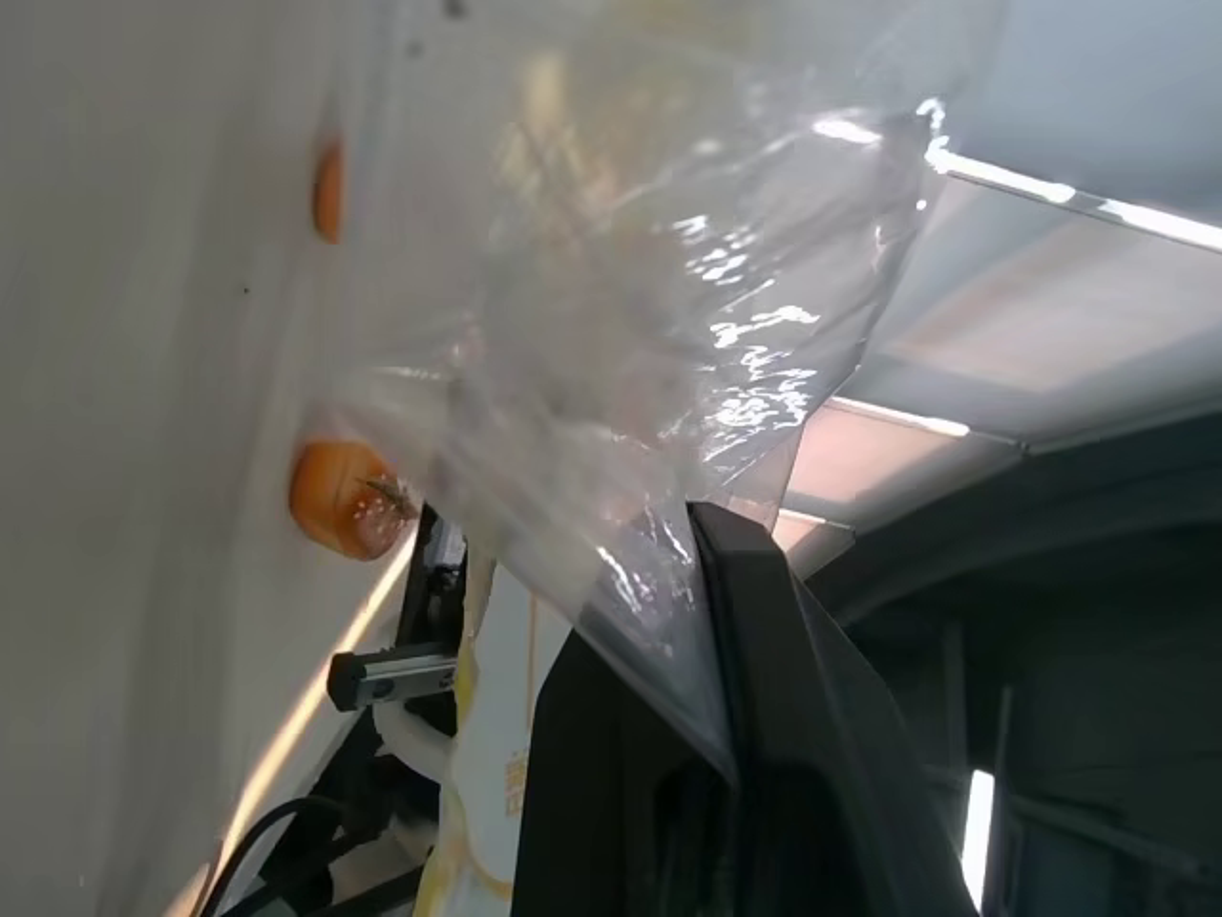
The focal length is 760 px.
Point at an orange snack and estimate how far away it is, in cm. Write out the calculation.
Position in the image: (350, 505)
Edge pixels: (298, 459), (396, 538)
Span in the image = √((396 − 298)² + (538 − 459)²) = 126 px
True span ≈ 5.2 cm
Depth = focal length × true span ÷ span in the image = 760 × 5.2 ÷ 126 = 31.4 cm
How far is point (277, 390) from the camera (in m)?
0.250
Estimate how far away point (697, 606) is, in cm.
7.2
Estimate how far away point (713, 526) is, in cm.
7.7
